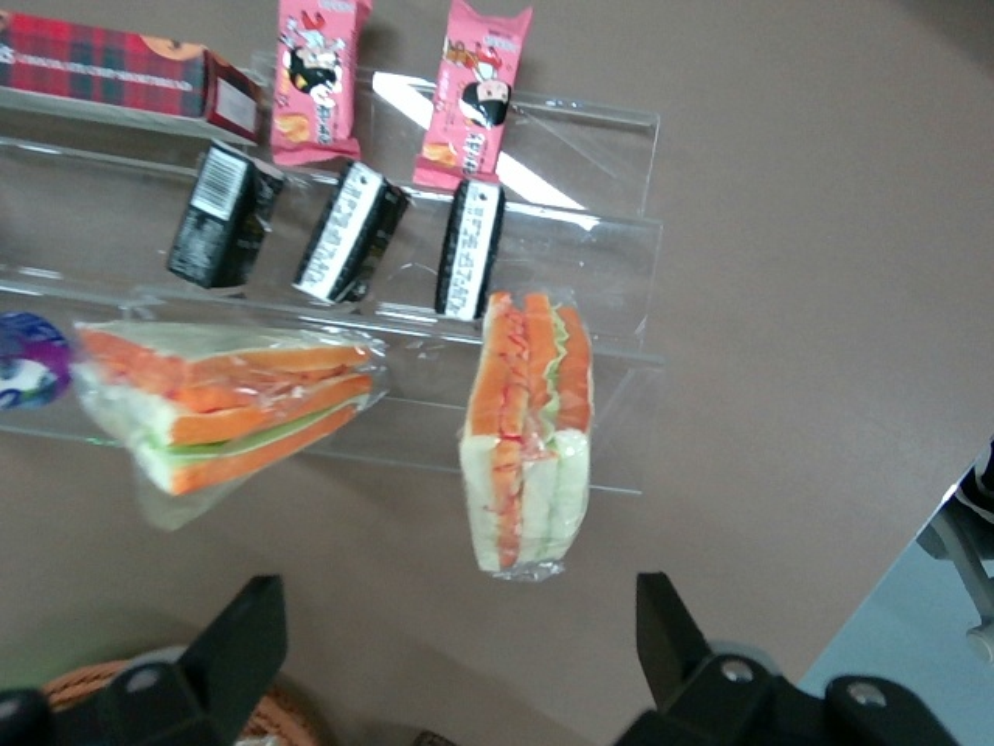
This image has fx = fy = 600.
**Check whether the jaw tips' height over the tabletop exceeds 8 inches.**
Yes

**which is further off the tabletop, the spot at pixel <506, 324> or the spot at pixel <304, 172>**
The spot at pixel <506, 324>

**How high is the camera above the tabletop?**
18.4 inches

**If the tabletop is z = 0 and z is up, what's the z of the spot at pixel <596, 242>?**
0.0 inches

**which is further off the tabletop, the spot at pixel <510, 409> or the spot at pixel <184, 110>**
The spot at pixel <510, 409>

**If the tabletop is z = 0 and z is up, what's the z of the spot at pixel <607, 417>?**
0.0 inches

